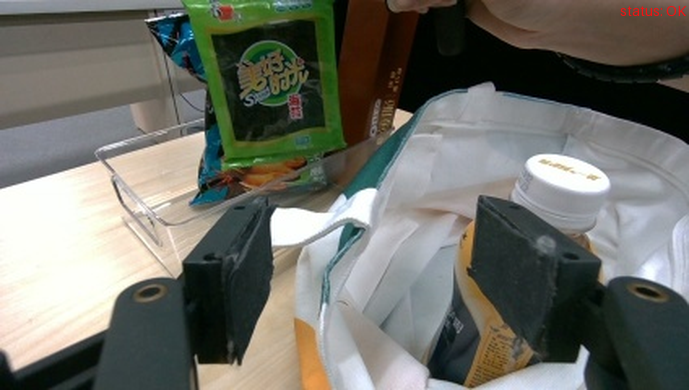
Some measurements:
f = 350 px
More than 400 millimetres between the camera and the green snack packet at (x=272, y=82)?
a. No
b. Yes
a.
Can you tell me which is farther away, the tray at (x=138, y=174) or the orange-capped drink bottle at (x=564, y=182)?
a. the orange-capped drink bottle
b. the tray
b.
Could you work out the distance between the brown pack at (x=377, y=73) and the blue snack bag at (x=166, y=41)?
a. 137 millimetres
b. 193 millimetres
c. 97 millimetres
b.
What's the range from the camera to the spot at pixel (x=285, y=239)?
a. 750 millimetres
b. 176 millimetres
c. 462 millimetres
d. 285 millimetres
b.
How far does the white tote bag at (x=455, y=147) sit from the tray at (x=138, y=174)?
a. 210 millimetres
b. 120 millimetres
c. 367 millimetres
c.
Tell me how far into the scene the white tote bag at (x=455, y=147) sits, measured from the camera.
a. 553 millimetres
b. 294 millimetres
b.
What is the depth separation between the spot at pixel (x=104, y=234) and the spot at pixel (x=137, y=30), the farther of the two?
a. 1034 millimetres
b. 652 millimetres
a.
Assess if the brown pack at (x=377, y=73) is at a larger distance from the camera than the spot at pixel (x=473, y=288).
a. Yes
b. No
a.
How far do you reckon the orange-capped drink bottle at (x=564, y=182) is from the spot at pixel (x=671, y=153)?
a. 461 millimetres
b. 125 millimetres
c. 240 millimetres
c.
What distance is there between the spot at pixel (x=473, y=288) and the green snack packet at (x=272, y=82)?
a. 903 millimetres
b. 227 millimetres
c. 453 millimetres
b.
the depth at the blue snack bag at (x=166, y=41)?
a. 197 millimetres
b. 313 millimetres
b.
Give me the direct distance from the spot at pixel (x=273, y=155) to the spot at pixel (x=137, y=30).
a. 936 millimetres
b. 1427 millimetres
b.
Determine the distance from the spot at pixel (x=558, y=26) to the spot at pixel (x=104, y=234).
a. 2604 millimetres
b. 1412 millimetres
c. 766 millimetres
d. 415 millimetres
d.
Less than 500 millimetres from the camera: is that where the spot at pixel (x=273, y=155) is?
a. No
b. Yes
b.
